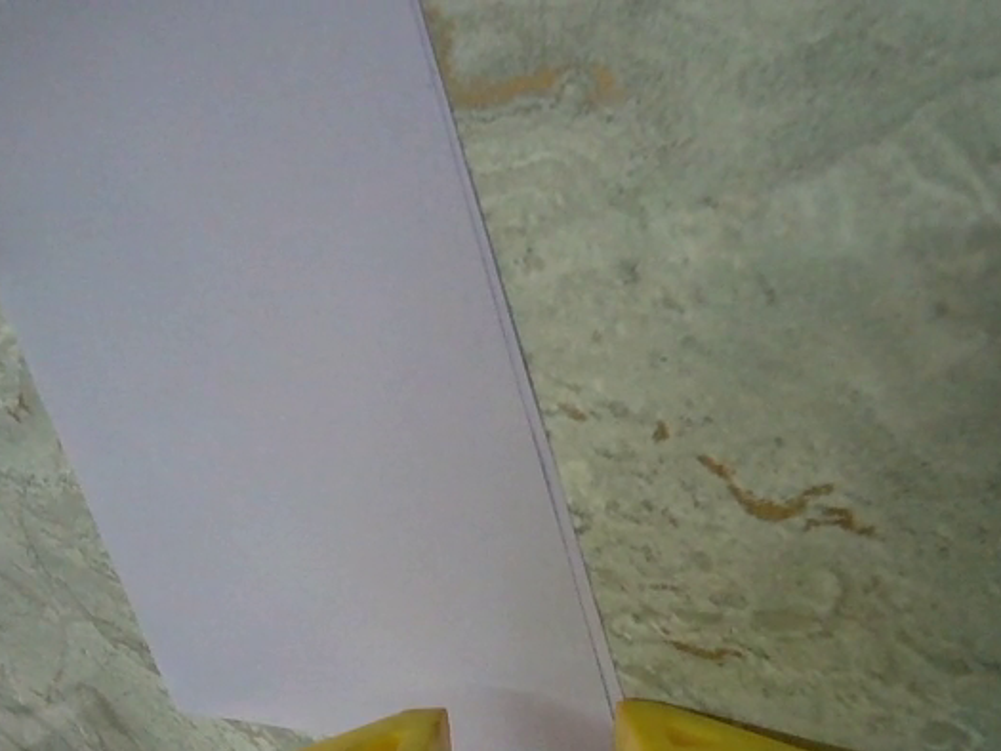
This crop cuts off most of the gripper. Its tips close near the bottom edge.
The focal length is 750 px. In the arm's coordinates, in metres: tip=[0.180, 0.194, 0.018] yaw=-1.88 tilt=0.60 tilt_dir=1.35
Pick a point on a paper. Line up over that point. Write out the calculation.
Paper: pixel (216, 201)
Going straight down, the gripper lands at: (564, 705)
Gap right in the image ≈ -0.049 m
Gap up in the image ≈ 0.061 m
Image right, in the arm's axes = (cos(yaw), sin(yaw)) = (cos(-1.88), sin(-1.88)) = (-0.304, -0.953)
Image up, in the arm's axes = (-sin(yaw), cos(yaw)) = (0.953, -0.304)
Move = gap right * image right + gap up * image up = -0.049 * (-0.304, -0.953) + 0.061 * (0.953, -0.304) = (0.073, 0.028) m
New position = tip + move = (0.180, 0.194) + (0.073, 0.028) = (0.253, 0.222) m
Length of the move = sqrt(0.073^2 + 0.028^2) = 0.078 m
Lined up already (within 0.02 m)? 0.078 >= 0.02, so no
